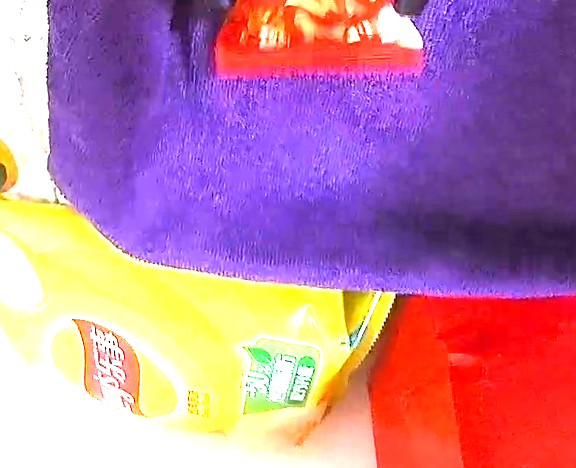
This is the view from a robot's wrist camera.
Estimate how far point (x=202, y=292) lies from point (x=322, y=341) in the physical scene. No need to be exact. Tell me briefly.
Looks like 5cm.
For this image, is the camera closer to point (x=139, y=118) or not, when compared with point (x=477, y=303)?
yes
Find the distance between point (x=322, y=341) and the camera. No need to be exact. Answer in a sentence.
The camera is 17cm from point (x=322, y=341).
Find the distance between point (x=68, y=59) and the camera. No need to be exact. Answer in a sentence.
It's 12cm away.
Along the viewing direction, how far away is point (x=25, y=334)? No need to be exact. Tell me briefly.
Somewhere near 20cm.
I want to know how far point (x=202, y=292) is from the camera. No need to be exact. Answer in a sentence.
I'd estimate 17cm.
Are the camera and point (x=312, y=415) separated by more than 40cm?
no
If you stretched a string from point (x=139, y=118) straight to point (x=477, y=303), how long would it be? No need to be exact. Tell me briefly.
Around 13cm.
